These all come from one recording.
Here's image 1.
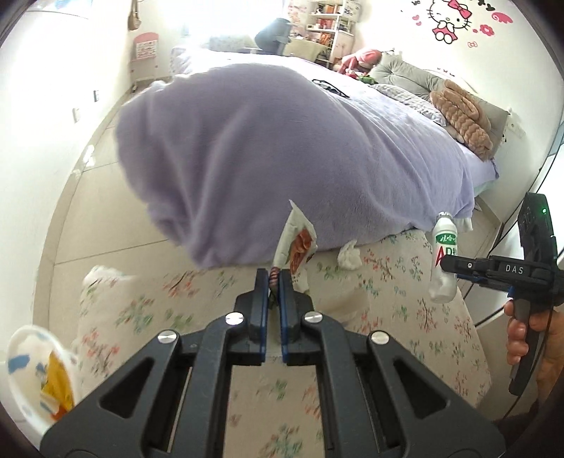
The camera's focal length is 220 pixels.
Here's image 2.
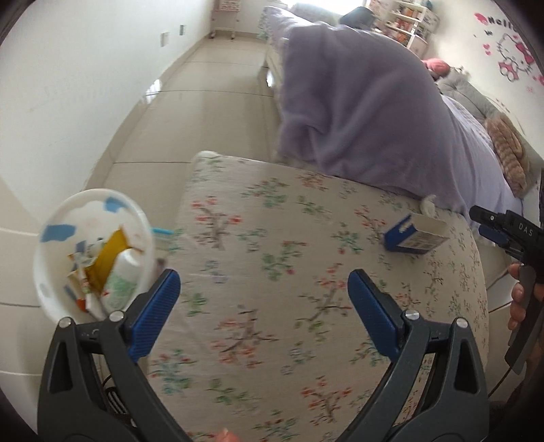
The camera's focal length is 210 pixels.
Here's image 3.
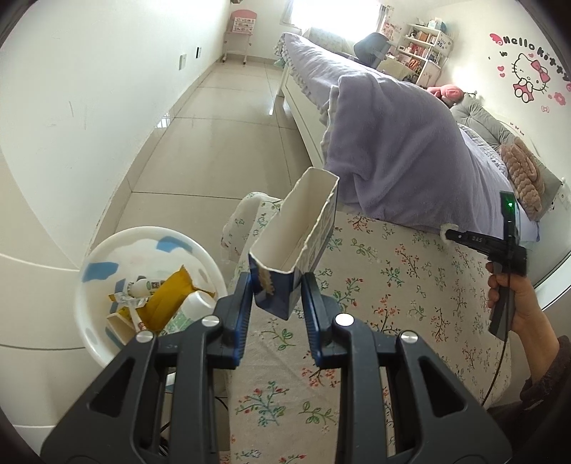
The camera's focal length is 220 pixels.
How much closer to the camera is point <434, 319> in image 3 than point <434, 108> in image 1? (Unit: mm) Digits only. 773
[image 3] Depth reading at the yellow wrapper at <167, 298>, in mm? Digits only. 234
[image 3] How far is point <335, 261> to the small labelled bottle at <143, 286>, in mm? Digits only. 275
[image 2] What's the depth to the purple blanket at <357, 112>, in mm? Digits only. 240
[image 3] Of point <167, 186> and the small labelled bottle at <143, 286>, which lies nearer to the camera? small labelled bottle at <143, 286>
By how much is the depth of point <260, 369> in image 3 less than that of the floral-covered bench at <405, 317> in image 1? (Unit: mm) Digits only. 78
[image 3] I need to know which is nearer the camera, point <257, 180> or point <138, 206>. point <138, 206>
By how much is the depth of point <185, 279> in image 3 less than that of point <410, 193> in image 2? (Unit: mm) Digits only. 59
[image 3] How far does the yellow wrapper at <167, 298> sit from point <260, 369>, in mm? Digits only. 141
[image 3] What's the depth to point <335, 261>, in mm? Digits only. 264
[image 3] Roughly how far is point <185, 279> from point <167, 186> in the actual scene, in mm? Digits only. 570
